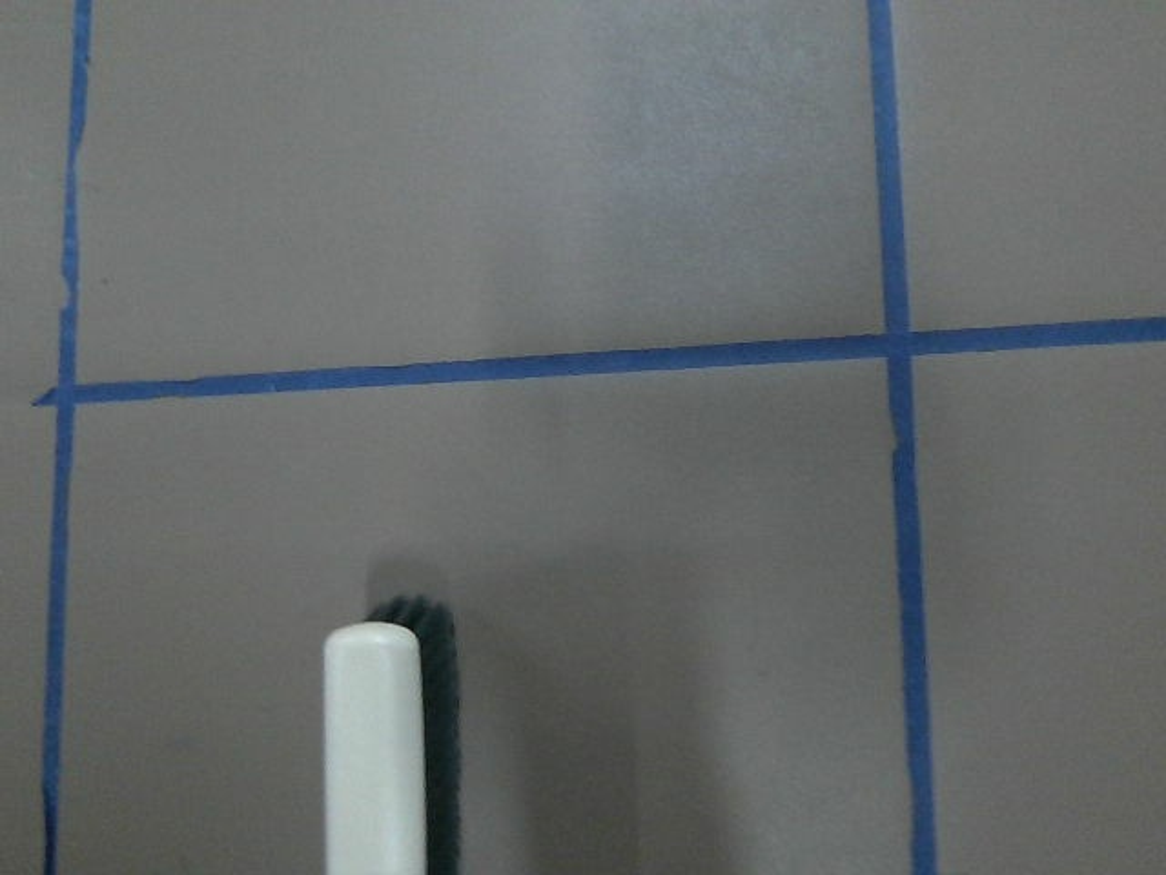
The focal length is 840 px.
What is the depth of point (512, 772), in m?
0.373
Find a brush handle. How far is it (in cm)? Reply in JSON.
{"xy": [374, 720], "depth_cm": 33.0}
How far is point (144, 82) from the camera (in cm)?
43.3
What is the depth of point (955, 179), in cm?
36.3
